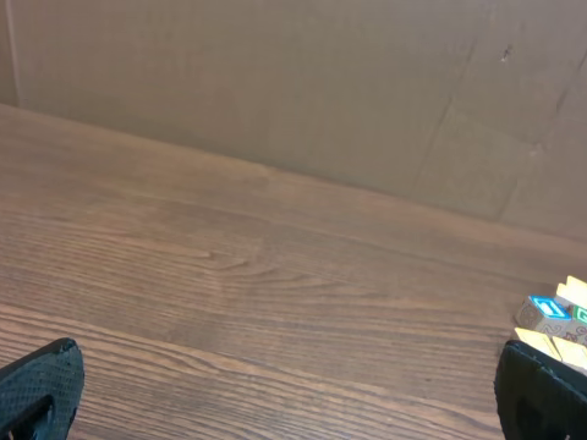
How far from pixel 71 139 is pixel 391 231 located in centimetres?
45.8

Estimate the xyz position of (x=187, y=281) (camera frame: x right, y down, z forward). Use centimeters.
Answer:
(-9.5, 5.6, 35.5)

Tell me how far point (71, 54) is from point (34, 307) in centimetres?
44.1

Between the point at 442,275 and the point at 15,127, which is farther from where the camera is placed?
the point at 15,127

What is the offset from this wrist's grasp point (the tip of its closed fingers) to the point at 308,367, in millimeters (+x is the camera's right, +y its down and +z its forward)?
(15, 79, 209)

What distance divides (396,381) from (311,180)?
353 millimetres

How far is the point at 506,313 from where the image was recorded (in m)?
0.423

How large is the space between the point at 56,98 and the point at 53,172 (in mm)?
218

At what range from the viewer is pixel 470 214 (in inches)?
24.71

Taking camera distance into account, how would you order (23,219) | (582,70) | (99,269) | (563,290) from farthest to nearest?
(582,70) → (563,290) → (23,219) → (99,269)

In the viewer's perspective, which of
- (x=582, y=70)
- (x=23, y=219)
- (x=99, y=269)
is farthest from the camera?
(x=582, y=70)

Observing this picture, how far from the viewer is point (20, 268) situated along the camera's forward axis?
0.322 meters

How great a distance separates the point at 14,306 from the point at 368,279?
31.7 centimetres

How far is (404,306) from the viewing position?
0.395 m

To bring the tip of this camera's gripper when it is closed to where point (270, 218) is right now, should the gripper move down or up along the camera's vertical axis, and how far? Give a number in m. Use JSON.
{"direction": "up", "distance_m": 0.036}

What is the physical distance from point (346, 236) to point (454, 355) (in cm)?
18.4

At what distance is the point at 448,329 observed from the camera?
38.0 cm

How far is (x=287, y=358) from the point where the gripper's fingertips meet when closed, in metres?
0.223

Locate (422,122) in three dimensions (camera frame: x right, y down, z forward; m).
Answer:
(0.184, -0.139, 0.572)

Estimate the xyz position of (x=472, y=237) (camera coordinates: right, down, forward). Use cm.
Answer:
(25.1, 2.5, 56.0)

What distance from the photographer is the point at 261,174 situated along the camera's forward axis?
587 millimetres

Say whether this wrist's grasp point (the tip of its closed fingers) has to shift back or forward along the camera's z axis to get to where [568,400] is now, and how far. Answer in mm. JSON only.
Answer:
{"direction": "back", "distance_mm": 27}

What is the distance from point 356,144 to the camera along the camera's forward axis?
596 mm

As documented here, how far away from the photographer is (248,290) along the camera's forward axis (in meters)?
0.364

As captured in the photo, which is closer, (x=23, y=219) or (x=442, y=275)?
(x=23, y=219)

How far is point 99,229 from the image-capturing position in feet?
1.280

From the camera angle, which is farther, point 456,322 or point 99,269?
point 456,322
